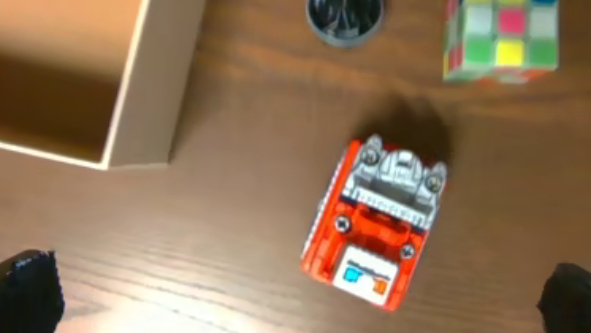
Query: Specify the displacement of the fingertips to the colour cube at column 503, row 5, resolved along the gripper's left-right, up-down and forward-back axes. Answer in centimeters. Digits only. Count right and up and forward as positive.
Result: +12.2, +0.0, +23.3
Query: How far do I shift left or right to line up with the red toy vehicle at column 384, row 197? Answer in centimeters. Digits only. Positive means right.
Result: +4.9
Query: How far should I advance the hand so its fingertips are level with the red toy vehicle at column 384, row 197? Answer in centimeters. Digits only.
Result: 17.6
